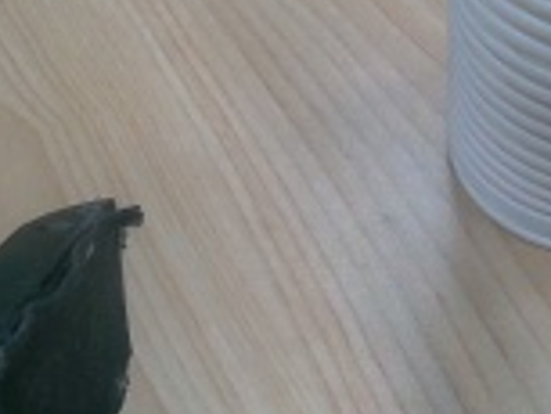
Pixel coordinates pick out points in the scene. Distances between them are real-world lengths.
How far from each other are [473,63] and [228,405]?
93 mm

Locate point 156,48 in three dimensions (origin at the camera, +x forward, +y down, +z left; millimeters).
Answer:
(245, -49, 36)

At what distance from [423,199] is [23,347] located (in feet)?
0.463

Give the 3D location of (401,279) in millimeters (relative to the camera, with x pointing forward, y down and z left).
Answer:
(188, 17, -31)

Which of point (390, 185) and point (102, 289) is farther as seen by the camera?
point (390, 185)

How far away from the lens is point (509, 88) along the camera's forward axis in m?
0.149

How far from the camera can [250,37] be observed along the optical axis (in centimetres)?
23.9

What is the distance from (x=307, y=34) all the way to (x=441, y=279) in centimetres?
9.1

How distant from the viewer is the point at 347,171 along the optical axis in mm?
208

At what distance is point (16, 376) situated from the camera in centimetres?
7.0

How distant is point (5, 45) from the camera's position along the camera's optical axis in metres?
0.259

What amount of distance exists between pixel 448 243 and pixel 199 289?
6.3 centimetres

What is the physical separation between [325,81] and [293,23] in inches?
1.04

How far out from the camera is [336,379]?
17.8 centimetres

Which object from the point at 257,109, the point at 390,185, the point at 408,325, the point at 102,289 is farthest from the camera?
the point at 257,109

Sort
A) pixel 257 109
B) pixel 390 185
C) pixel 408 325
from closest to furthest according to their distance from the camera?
pixel 408 325 → pixel 390 185 → pixel 257 109

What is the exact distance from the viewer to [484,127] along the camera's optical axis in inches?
6.60

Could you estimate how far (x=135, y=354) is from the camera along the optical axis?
0.631 ft

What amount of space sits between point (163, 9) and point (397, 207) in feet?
0.350

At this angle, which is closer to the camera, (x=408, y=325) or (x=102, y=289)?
(x=102, y=289)

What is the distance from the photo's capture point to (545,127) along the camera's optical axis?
0.493 ft

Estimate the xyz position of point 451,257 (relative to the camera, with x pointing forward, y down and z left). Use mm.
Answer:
(189, 12, -43)

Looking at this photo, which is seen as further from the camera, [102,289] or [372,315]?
[372,315]
